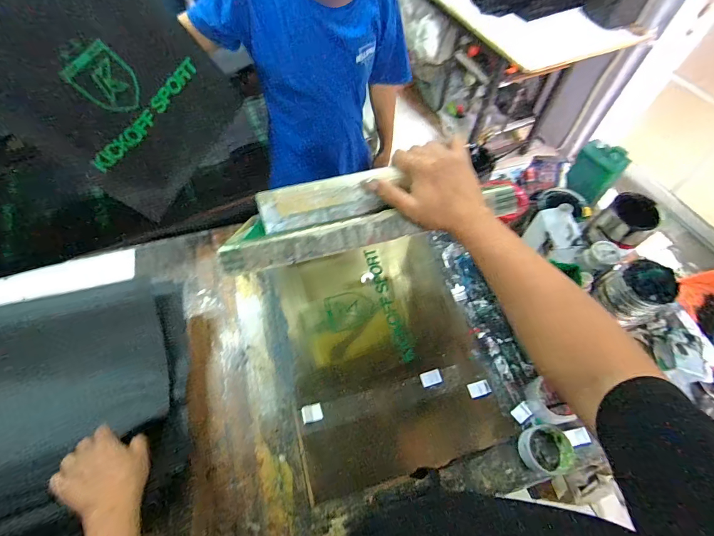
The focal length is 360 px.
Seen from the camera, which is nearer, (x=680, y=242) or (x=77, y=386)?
(x=77, y=386)

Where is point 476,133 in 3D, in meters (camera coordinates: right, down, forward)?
(0.694, -0.782, 2.092)

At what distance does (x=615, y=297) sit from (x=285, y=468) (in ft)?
2.433

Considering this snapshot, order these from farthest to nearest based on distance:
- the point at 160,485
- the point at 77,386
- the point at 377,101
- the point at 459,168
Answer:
the point at 377,101 > the point at 77,386 > the point at 160,485 > the point at 459,168

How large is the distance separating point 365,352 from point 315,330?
0.412 ft

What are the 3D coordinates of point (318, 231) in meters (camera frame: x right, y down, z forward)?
(-0.049, -0.047, 0.459)

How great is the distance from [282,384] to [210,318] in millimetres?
240

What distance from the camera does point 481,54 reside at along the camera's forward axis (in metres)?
1.809

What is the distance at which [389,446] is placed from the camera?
27.58 inches

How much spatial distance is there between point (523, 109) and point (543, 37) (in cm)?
36.1

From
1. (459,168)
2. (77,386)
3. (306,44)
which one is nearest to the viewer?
(459,168)

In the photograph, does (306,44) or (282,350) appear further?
(306,44)

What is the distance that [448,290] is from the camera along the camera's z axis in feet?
2.869

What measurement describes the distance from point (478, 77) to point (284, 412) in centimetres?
191.9

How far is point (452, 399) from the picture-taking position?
745 mm

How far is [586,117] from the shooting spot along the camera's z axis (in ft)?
6.629

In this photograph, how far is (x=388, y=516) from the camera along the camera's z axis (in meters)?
0.638

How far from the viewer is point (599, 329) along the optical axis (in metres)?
0.369

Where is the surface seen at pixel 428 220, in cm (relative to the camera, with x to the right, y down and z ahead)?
(8.8, -5.9, 44.6)

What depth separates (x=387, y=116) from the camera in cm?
117.3

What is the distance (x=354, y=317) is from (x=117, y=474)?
500 millimetres

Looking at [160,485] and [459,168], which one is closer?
[459,168]

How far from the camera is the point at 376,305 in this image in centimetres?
84.5
